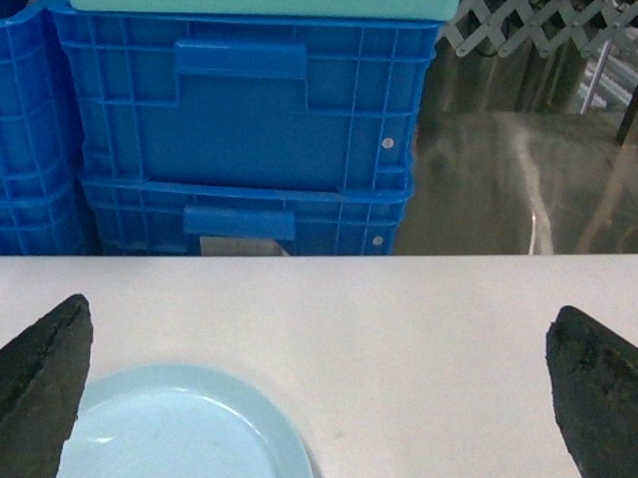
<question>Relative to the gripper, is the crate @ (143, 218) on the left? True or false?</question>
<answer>True.</answer>
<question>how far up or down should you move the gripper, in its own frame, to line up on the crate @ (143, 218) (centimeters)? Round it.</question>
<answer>21cm down.</answer>
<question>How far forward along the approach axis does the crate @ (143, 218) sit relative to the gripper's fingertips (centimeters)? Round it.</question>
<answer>36cm.</answer>
